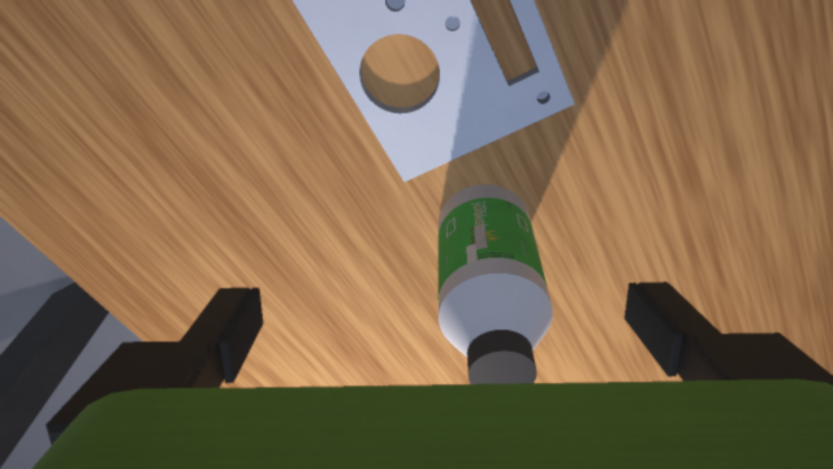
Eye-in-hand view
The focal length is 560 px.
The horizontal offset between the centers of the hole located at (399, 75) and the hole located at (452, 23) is 36 millimeters.
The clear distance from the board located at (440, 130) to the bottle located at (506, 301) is 24 millimeters.
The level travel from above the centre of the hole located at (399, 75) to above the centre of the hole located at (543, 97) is 75 millimeters.
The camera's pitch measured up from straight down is 35°.
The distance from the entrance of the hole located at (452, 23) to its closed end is 3 millimeters.
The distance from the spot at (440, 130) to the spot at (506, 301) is 101 millimeters.
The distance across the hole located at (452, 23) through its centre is 7 millimeters.
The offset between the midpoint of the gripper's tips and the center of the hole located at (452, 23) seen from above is 38 millimeters.
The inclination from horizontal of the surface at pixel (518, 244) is 90°.
